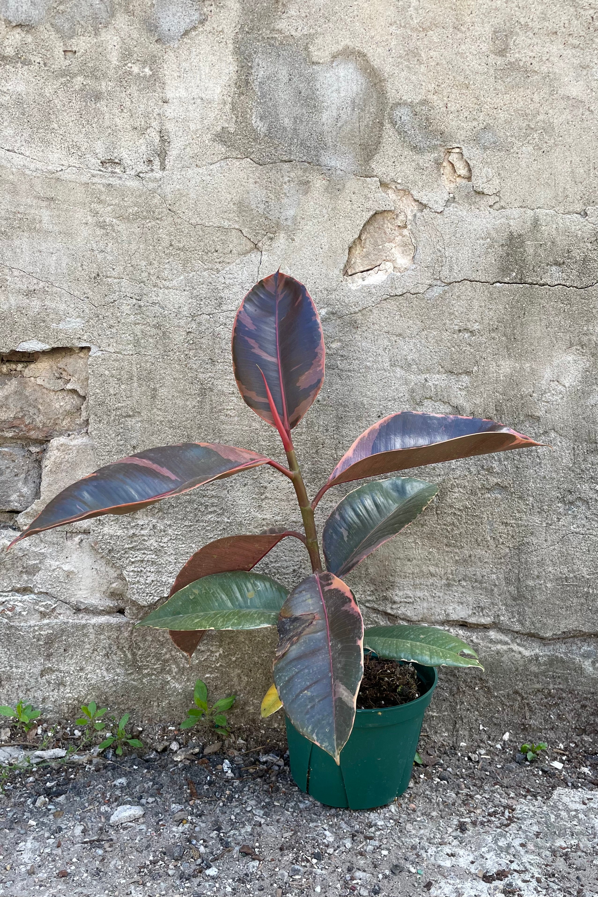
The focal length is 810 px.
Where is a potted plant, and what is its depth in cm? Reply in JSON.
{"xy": [321, 597], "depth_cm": 77.0}
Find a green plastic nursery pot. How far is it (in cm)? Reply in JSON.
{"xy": [364, 755], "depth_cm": 85.5}
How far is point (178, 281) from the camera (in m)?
0.949
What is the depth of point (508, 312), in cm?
96.1
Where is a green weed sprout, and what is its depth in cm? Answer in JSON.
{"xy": [208, 710], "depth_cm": 99.1}
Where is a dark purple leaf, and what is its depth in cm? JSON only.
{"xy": [143, 482], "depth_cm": 74.1}
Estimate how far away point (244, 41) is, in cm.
92.0
